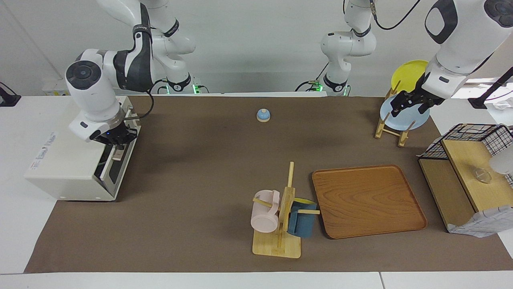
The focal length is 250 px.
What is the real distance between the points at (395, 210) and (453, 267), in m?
0.233
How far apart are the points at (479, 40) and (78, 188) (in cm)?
111.9
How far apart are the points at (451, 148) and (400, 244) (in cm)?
39.1
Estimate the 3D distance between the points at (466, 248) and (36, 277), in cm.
140.1
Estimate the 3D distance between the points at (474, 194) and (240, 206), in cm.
76.6
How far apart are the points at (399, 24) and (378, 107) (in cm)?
79.5
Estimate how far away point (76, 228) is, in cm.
85.4
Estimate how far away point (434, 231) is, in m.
0.868
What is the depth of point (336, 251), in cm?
82.5
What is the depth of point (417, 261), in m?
0.810
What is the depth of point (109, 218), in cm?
87.6
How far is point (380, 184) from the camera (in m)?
0.967
